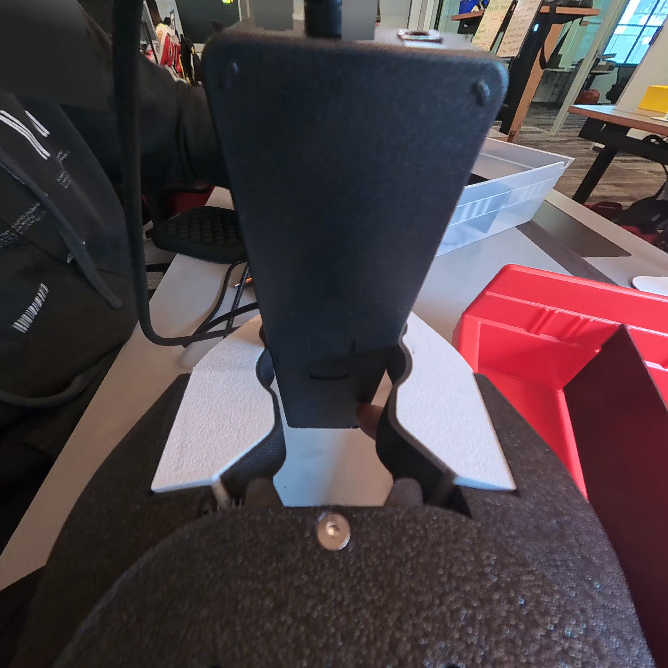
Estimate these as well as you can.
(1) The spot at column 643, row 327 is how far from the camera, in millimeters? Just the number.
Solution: 201
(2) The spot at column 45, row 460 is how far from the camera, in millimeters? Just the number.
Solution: 212
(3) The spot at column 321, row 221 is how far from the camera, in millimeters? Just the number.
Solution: 61
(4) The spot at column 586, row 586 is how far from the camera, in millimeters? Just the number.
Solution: 46
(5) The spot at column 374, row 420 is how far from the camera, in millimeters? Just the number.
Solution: 123
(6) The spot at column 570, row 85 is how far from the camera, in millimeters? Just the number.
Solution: 4551
